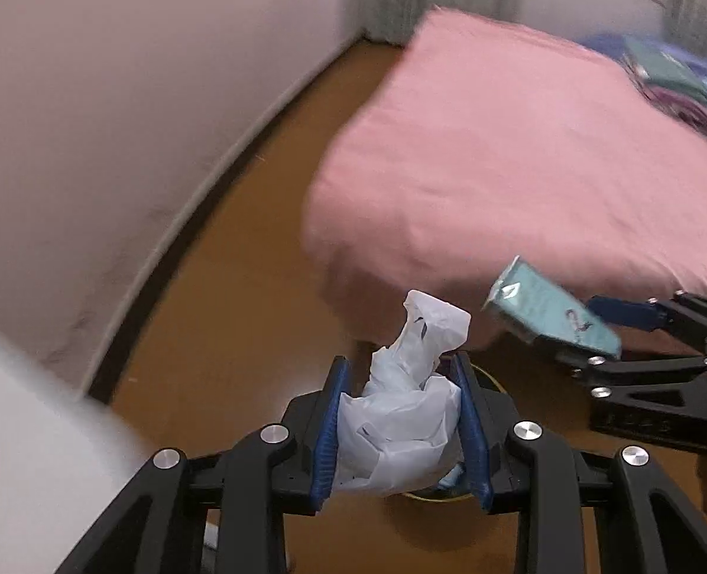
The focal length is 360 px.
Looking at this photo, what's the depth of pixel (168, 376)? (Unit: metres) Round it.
0.80
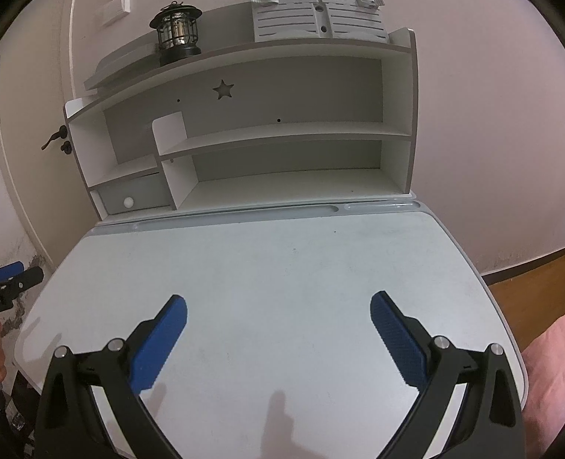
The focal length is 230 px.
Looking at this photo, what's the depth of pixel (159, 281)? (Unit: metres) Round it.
0.28
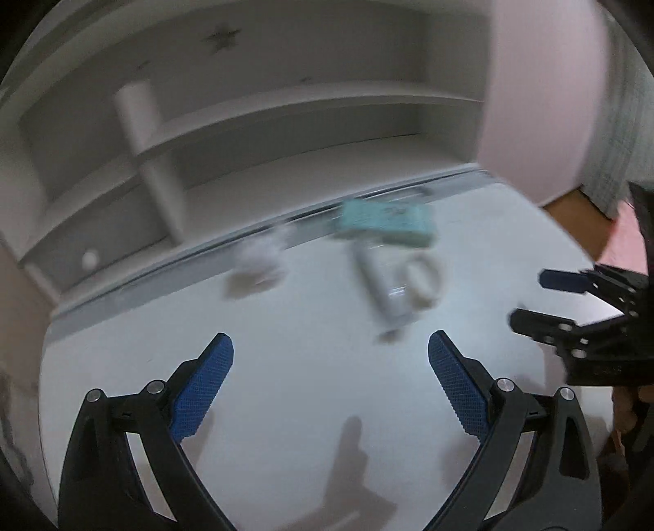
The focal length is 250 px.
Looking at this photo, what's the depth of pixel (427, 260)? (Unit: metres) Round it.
0.23
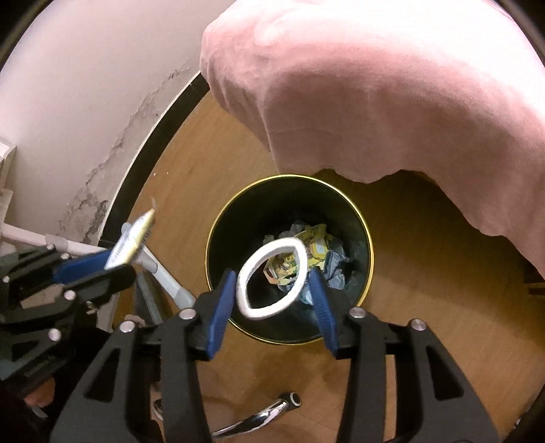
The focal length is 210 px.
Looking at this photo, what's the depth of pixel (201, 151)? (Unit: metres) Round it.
0.70
